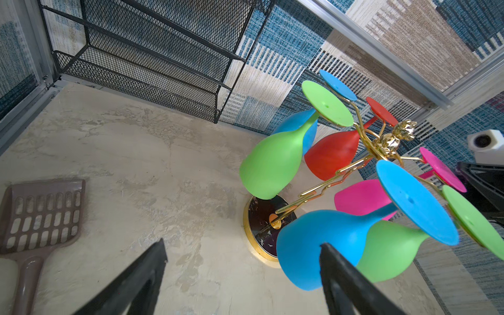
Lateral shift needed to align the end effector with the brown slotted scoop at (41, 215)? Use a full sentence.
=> With respect to the gripper tips, the lateral displacement of the brown slotted scoop at (41, 215) is 30.1 cm to the left.
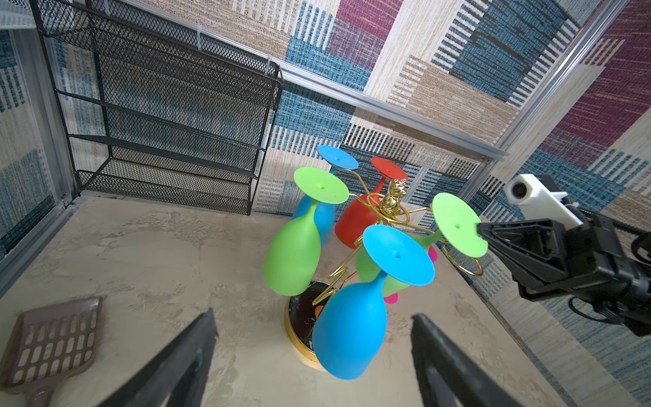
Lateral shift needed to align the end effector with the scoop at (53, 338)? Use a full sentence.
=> With respect to the gripper tips, the lateral displacement of the scoop at (53, 338) is 36.1 cm to the left.
